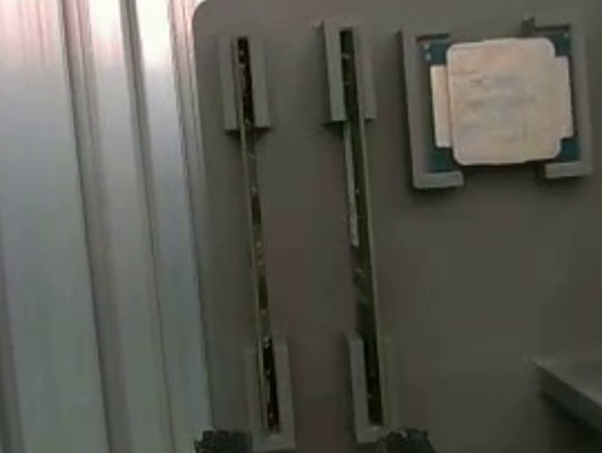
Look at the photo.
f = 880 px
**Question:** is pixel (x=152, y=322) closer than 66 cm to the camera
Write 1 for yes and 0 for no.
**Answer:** 1

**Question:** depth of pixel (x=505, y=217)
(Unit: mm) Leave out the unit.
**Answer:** 323

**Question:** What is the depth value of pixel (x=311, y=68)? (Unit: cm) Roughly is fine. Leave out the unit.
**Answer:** 31

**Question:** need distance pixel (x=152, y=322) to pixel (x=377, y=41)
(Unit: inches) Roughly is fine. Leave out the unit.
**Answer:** 5

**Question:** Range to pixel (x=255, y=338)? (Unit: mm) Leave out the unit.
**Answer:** 306

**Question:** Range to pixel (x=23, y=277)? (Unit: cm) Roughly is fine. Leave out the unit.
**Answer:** 32

